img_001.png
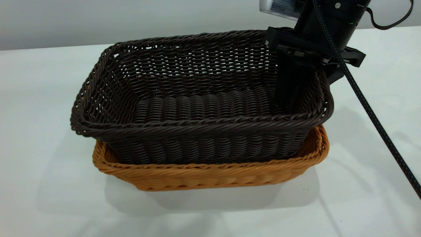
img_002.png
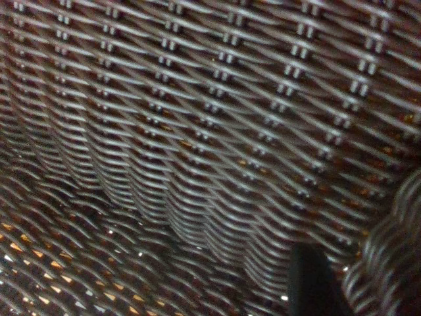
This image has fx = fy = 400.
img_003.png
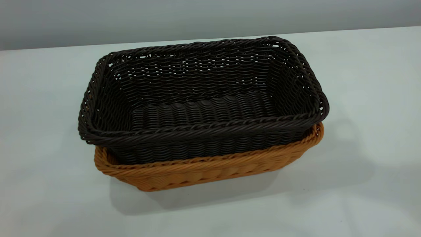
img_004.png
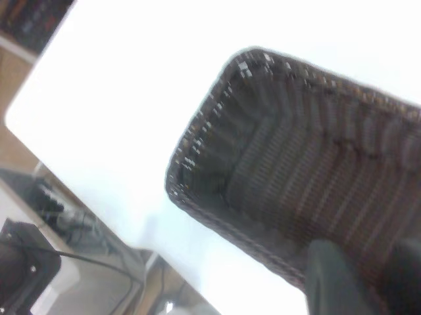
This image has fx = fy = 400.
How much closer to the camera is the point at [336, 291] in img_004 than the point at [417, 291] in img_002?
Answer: 2 centimeters
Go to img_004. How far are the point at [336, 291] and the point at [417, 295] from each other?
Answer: 3 centimeters
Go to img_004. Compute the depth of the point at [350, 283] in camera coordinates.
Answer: 10 centimeters
